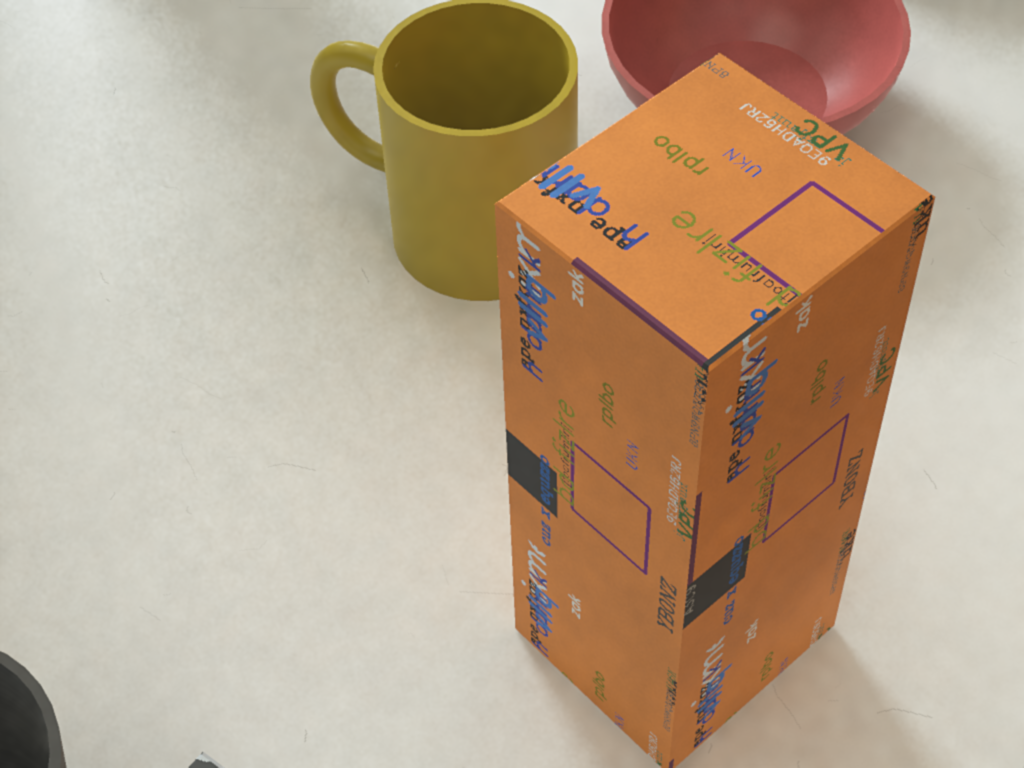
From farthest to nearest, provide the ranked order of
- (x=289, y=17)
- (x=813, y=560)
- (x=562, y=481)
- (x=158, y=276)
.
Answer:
1. (x=289, y=17)
2. (x=158, y=276)
3. (x=813, y=560)
4. (x=562, y=481)

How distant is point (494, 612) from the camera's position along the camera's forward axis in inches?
22.76

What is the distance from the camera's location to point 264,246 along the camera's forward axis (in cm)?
68.2

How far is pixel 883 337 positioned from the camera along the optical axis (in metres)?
0.445

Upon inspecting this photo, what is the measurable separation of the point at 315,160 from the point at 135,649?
0.229 m

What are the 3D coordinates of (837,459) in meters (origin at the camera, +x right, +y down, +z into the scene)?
(0.089, 0.021, 0.476)

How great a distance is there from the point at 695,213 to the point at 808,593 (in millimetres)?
165

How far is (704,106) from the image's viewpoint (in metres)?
0.433

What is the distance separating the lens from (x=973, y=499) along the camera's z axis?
60.1 cm

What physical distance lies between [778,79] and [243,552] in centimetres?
30.3

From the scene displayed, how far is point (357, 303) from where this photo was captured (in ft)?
2.174

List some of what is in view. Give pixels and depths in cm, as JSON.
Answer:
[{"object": "box", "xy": [696, 394], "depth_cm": 39.2}]

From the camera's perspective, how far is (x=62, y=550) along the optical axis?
598mm

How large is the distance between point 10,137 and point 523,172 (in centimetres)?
24.0

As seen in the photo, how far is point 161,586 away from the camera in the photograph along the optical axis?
0.588m

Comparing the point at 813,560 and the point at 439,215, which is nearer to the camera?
the point at 813,560

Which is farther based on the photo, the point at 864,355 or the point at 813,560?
the point at 813,560

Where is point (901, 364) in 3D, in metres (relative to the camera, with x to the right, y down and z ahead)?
(0.142, -0.007, 0.638)
